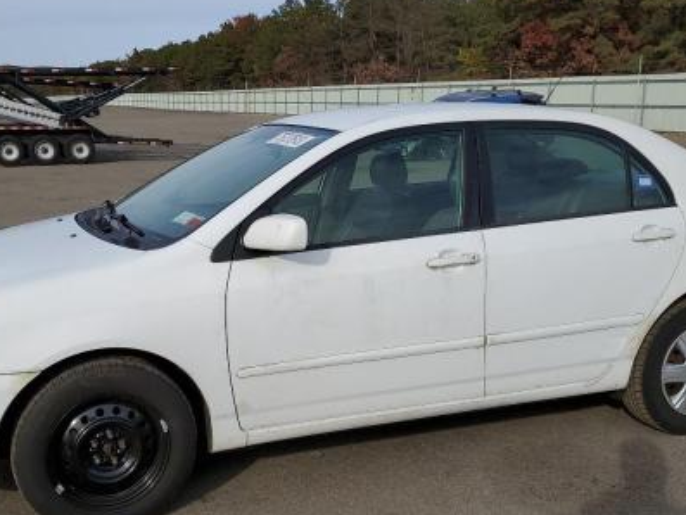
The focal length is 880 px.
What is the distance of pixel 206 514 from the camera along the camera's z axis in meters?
3.49

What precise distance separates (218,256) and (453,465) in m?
1.45

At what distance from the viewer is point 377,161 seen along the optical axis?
379cm

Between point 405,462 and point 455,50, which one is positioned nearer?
point 405,462

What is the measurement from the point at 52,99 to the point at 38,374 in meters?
21.0

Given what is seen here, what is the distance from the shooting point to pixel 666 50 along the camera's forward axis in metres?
40.9

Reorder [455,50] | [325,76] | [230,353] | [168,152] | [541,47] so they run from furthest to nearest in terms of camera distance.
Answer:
[325,76] > [455,50] > [541,47] > [168,152] > [230,353]

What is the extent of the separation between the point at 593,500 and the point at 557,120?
170 cm

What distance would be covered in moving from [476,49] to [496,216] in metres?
53.5

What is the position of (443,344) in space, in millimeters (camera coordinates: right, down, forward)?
(420, 367, 3719)

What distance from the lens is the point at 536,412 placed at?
4571 millimetres

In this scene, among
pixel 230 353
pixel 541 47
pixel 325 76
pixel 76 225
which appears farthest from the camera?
pixel 325 76

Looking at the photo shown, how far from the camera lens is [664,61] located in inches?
1612

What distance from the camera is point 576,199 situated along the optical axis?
13.3 feet

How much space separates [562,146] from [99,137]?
20125 millimetres

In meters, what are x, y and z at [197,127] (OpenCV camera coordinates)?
(-7.18, -6.44, 43.57)

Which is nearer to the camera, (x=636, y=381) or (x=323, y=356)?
(x=323, y=356)

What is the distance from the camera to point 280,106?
59.9 meters

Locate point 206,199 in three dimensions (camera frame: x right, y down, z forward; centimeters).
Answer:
(-59, -25, 382)

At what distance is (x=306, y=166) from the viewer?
143 inches

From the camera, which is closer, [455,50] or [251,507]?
[251,507]

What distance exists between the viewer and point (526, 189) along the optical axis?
3969mm

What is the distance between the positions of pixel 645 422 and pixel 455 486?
115cm
